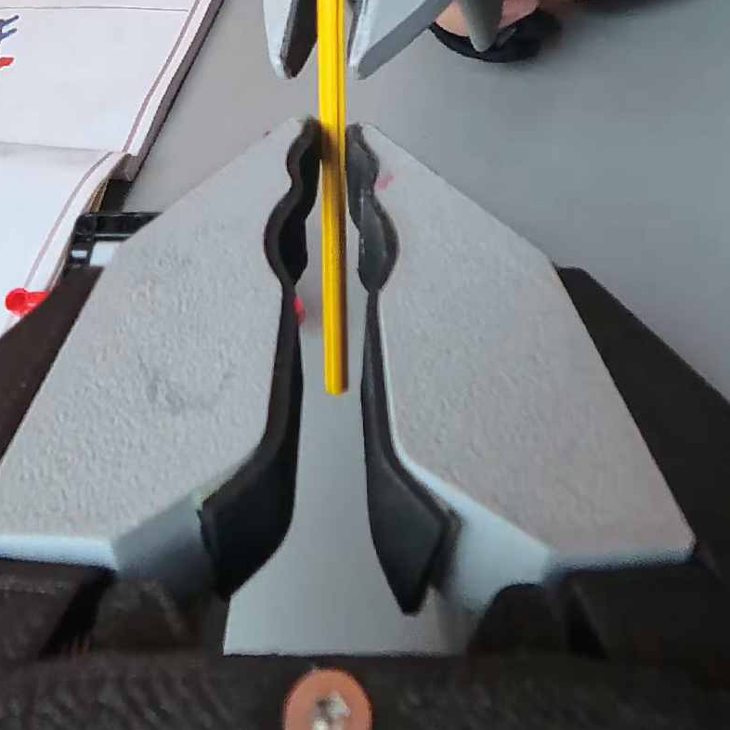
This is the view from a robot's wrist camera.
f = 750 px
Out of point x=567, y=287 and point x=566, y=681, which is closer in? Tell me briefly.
It's point x=566, y=681.
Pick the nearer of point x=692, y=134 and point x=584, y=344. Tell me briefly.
The nearer one is point x=584, y=344.
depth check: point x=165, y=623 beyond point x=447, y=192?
No
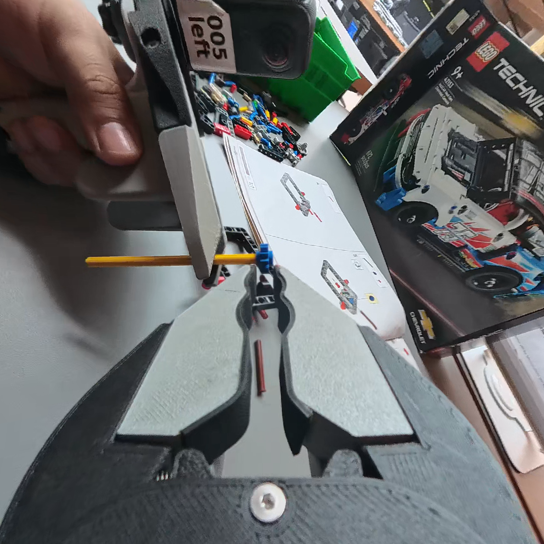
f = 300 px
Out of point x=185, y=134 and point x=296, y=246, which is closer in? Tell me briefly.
It's point x=185, y=134.
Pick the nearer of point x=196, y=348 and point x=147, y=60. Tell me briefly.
The nearer one is point x=196, y=348.
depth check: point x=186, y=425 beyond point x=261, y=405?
No
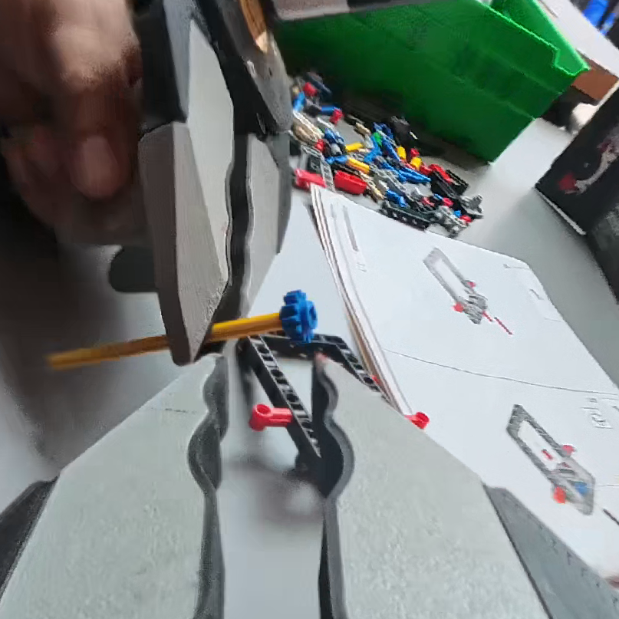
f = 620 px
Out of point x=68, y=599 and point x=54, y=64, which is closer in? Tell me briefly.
It's point x=68, y=599.
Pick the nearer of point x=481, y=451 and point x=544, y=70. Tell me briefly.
The nearer one is point x=481, y=451.
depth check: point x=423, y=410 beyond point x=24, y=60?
Yes
